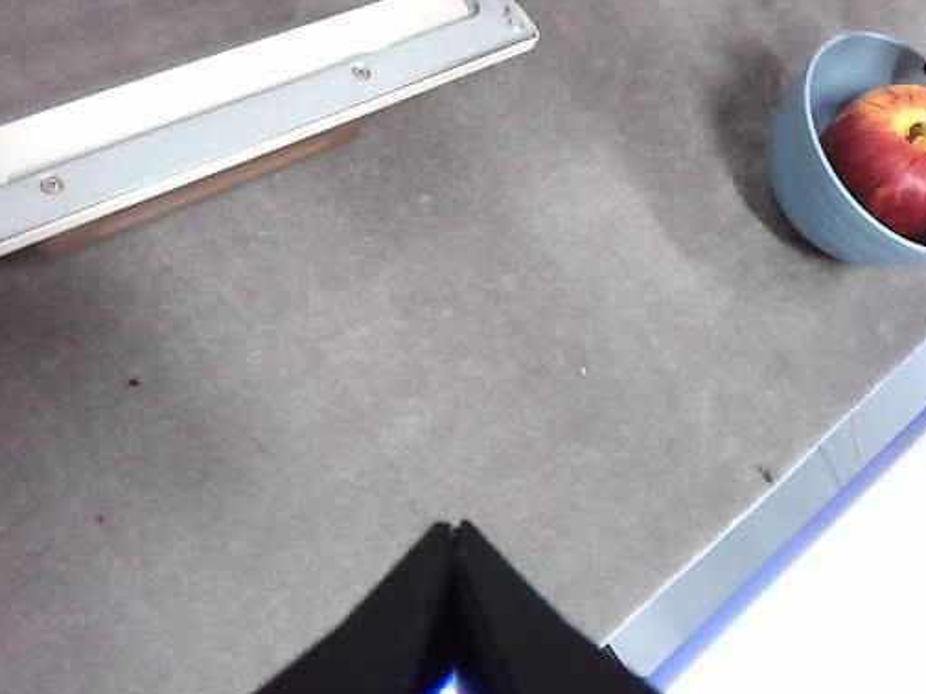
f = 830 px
Is the straight-line distance from the robot's fingertips to the bowl located at (814, 196) more than 20 centimeters?
(a) No (b) Yes
(b) Yes
with the gripper stationary, does the apple need to move left to line up with it?
(a) No (b) Yes
(b) Yes
Considering only down and up in the image, which one brings the gripper closer to the apple?
(a) up (b) down
(a) up
